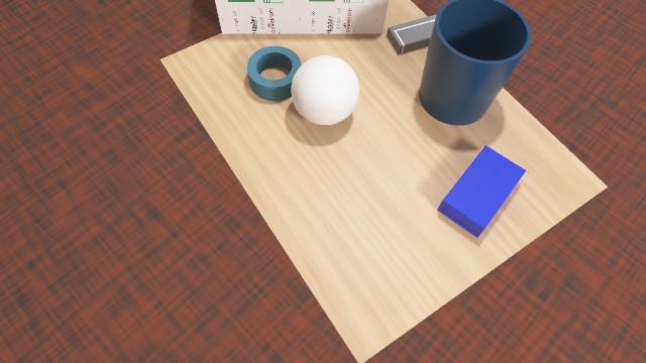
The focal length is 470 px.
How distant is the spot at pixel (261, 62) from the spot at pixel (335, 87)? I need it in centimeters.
Roughly 10 centimeters
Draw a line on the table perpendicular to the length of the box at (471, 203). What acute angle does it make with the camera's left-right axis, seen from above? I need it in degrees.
Roughly 37°
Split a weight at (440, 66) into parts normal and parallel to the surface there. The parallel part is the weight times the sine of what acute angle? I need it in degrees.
Roughly 87°
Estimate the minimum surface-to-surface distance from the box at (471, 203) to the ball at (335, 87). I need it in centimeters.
Roughly 10 centimeters
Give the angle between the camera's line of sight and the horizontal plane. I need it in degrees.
Roughly 61°
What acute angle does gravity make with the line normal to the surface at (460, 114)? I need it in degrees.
Roughly 86°
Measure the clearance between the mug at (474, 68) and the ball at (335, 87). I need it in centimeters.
Roughly 6 centimeters
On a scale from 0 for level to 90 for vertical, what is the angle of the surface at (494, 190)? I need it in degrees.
Roughly 0°
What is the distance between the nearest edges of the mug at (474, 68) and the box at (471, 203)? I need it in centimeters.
Roughly 3 centimeters
